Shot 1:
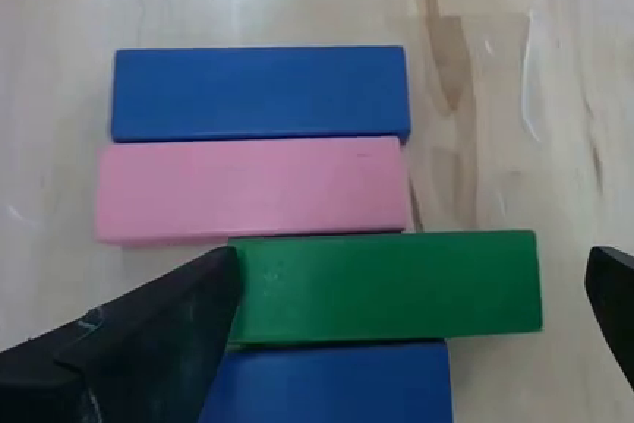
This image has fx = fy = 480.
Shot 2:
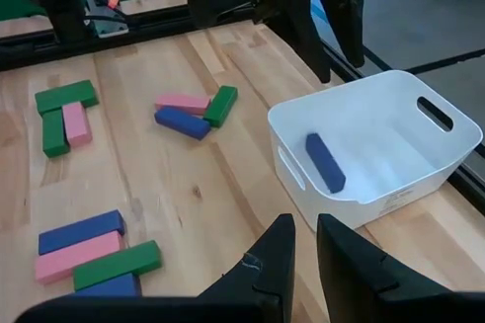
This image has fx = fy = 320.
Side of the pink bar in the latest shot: left.
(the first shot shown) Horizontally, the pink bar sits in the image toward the left.
